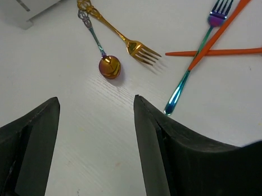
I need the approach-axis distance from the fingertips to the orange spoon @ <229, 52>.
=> 14.1 centimeters
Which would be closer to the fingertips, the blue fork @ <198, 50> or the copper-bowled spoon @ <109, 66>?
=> the copper-bowled spoon
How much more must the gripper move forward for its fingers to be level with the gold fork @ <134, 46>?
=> 18.0 centimeters
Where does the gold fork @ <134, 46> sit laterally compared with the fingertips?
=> right 5.5 centimeters
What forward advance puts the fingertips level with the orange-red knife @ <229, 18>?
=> 19.2 centimeters
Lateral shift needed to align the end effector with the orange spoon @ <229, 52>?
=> right 18.4 centimeters
